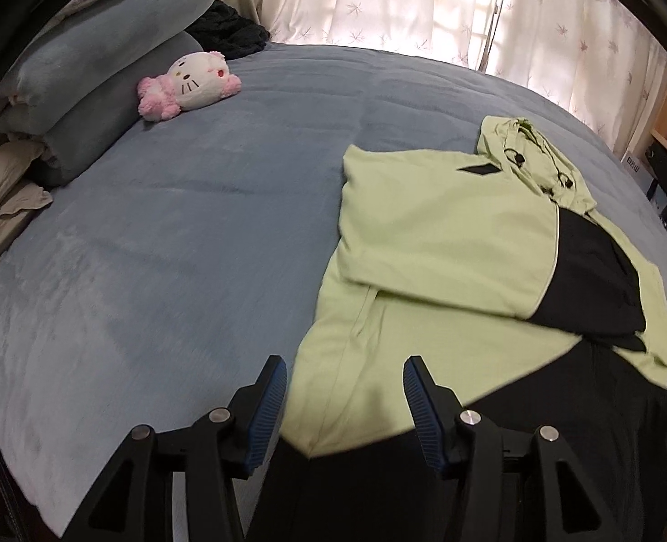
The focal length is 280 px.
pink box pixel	Pink box not visible
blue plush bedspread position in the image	<184, 221>
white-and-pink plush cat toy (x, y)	<191, 85>
